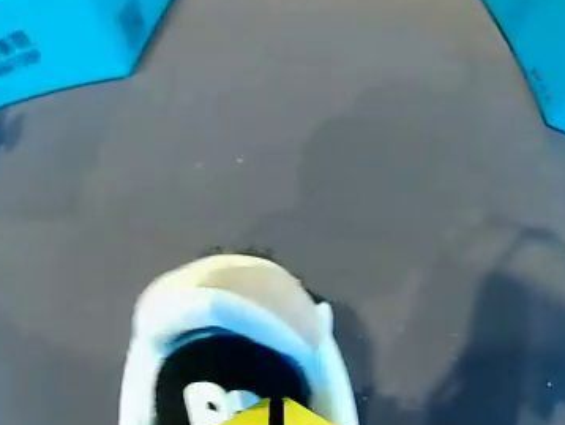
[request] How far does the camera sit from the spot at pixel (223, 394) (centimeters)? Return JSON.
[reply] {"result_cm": 9.7}
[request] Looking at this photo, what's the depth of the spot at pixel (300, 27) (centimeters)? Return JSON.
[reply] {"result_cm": 29.1}
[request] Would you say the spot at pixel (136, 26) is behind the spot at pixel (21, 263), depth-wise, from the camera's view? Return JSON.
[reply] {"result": true}
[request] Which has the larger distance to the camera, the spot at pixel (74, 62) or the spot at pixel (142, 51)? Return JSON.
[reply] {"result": "spot at pixel (142, 51)"}
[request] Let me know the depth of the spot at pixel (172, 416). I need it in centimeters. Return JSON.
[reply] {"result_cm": 9.3}
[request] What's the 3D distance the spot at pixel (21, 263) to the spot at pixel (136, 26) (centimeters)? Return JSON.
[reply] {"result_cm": 23.0}
